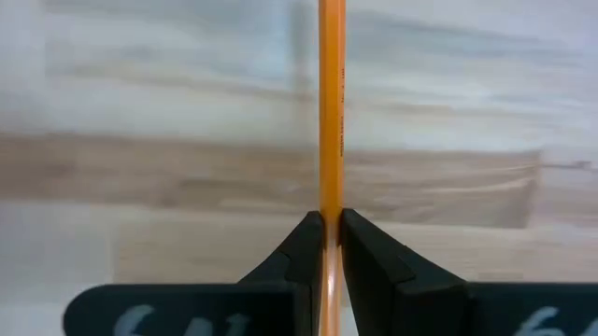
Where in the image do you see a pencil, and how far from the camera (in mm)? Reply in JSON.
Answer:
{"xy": [333, 111], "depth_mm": 96}

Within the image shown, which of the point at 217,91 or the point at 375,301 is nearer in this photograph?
the point at 375,301

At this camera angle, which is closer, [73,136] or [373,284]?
[373,284]

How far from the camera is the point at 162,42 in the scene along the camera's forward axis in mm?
116

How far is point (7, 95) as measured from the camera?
11.1cm

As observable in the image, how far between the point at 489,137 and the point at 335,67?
95 millimetres

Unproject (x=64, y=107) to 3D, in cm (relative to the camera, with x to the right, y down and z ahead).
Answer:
(-9.1, -2.4, 11.5)

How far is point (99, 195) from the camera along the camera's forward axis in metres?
0.122

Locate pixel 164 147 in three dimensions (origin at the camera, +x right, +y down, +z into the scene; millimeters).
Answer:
(-56, -10, 123)

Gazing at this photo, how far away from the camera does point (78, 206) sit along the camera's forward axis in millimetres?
122

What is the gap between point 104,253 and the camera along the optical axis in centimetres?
12.7

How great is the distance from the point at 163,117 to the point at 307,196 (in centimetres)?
6.8

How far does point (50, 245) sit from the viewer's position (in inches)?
4.83

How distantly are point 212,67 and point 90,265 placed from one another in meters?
0.098

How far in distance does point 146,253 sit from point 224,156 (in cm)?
5.4

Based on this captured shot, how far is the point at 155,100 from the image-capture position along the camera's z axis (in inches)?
4.68

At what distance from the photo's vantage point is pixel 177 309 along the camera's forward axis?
0.036 meters
